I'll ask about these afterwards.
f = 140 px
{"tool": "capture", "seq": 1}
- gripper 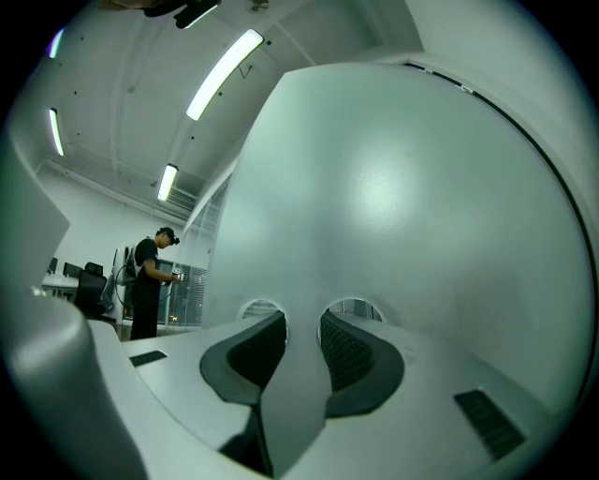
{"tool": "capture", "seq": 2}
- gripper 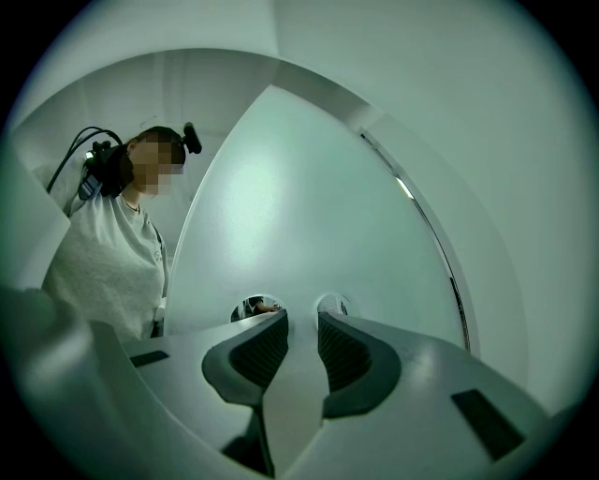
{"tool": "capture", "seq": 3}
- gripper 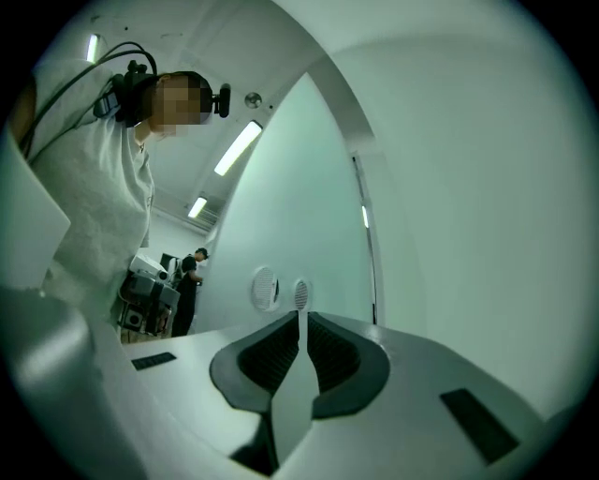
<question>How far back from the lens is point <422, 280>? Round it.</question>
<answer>The distance between the camera and point <422, 280> comes out to 0.5 m.</answer>
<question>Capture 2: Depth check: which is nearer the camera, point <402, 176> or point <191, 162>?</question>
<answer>Of the two, point <402, 176> and point <191, 162>, the one nearest the camera is point <402, 176>.</answer>
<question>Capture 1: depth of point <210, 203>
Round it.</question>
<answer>Point <210, 203> has a depth from the camera of 1.6 m.</answer>
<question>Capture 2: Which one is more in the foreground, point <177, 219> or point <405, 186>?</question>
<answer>Between point <177, 219> and point <405, 186>, the one closer to the camera is point <405, 186>.</answer>
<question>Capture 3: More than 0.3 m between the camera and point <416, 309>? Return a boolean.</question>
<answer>true</answer>
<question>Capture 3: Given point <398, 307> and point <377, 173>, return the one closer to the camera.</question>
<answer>Between point <398, 307> and point <377, 173>, the one more in the foreground is point <398, 307>.</answer>
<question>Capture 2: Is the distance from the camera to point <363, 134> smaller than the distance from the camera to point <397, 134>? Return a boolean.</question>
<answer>false</answer>
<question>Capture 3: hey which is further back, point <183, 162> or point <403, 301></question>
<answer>In terms of distance to the camera, between point <183, 162> and point <403, 301> the larger belongs to point <183, 162>.</answer>
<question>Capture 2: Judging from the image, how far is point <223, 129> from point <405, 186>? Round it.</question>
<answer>Between point <223, 129> and point <405, 186>, the distance is 2.3 m.</answer>
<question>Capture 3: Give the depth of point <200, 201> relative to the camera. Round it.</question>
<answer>The distance between the lens and point <200, 201> is 2.7 m.</answer>
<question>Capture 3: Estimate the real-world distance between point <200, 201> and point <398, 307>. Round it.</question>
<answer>The straight-line distance between point <200, 201> and point <398, 307> is 3.6 m.</answer>
